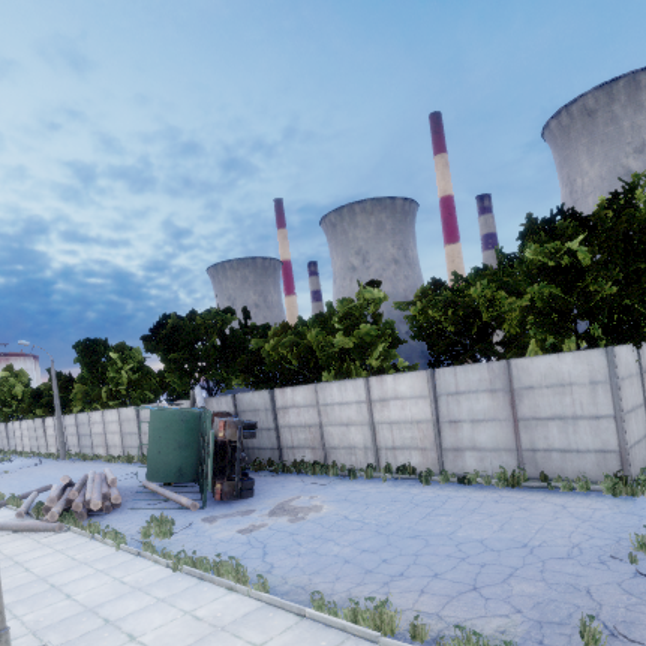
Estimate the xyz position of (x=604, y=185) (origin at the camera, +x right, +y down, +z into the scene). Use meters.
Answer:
(44.54, -21.10, 82.02)

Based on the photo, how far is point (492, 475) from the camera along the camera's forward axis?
15413mm

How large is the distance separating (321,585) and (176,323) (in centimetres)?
2596

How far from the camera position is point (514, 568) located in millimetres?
8421

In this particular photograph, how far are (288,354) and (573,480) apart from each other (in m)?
13.6

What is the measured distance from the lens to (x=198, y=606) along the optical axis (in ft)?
26.7

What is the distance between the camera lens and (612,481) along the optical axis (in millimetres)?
12793

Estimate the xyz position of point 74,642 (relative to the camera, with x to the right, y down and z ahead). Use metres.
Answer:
(-4.18, 5.37, 7.25)

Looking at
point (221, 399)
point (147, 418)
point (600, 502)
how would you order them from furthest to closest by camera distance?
point (147, 418) > point (221, 399) > point (600, 502)

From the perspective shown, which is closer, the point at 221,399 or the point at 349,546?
the point at 349,546

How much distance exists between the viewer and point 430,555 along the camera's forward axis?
372 inches

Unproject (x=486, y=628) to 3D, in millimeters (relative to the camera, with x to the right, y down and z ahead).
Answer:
(2335, 4408, 6527)

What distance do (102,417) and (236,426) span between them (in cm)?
2453

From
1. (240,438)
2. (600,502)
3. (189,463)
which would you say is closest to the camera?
(600,502)

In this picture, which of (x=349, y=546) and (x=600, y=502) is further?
(x=600, y=502)

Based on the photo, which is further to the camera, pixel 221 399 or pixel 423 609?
pixel 221 399

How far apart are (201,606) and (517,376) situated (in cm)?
1122

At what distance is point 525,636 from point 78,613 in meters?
7.82

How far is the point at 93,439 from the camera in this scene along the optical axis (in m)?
37.3

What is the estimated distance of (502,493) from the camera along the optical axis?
13.4m

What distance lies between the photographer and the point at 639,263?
18.8 metres

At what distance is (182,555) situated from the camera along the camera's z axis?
11044 mm

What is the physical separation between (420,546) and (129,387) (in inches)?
1324
